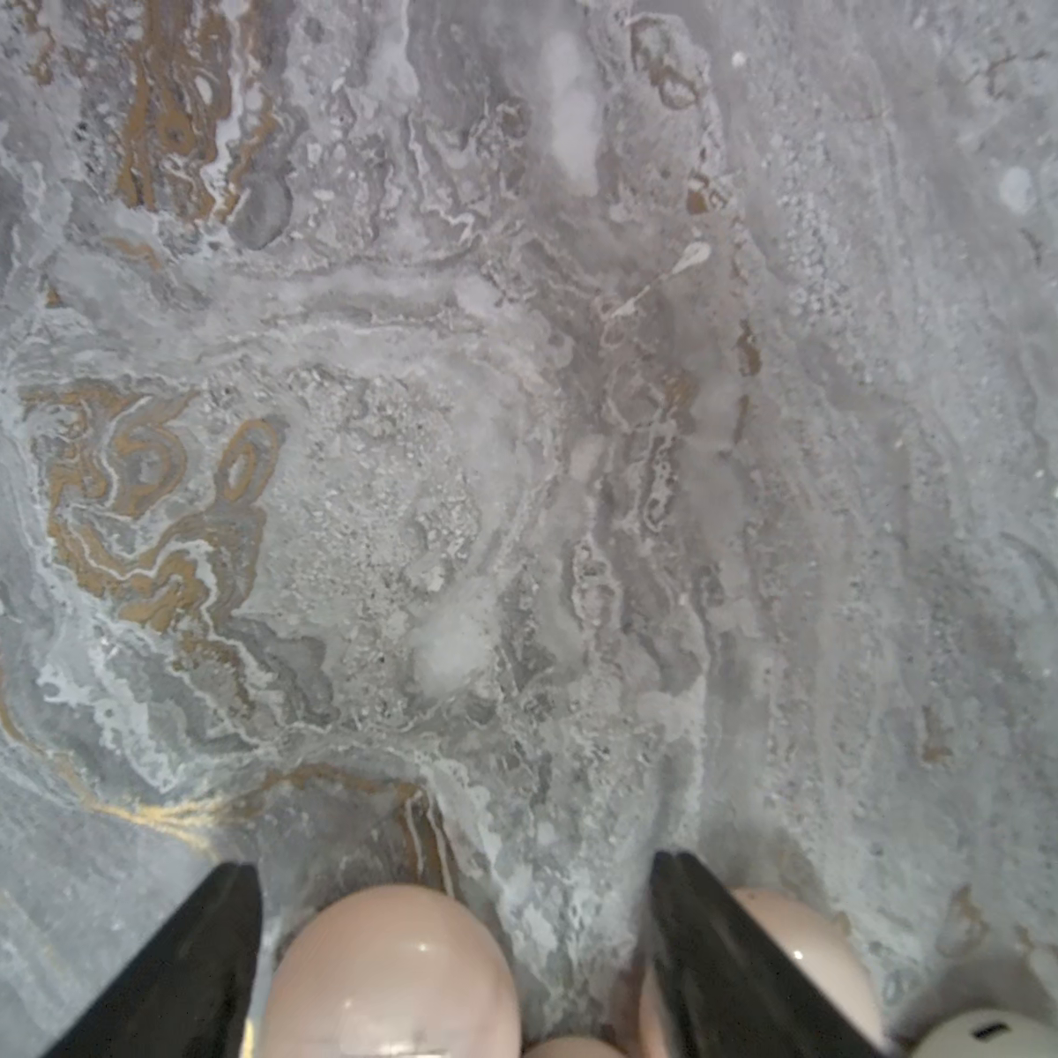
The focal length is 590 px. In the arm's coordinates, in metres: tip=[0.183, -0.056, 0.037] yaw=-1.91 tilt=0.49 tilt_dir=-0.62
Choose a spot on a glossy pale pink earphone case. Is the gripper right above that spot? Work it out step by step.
Glossy pale pink earphone case: pixel (394, 972)
Spot straight below the gripper: (434, 797)
Offset right in the image ≈ -0.009 m
Offset up in the image ≈ -0.025 m
Image right, in the arm's axes = (cos(yaw), sin(yaw)) = (cos(-1.91), sin(-1.91)) = (-0.333, -0.943)
Image up, in the arm's axes = (-sin(yaw), cos(yaw)) = (0.943, -0.333)
Move = offset right × image right + offset up × image up = -0.009 × (-0.333, -0.943) + (-0.025) × (0.943, -0.333) = (-0.021, 0.017) m
Goal = tip + move = (0.183, -0.056) + (-0.021, 0.017) = (0.162, -0.039) m
Distance to move = √((-0.021)² + 0.017²) = 0.027 m
Lined up (within 0.02 m)? 0.027 ≥ 0.02, so no
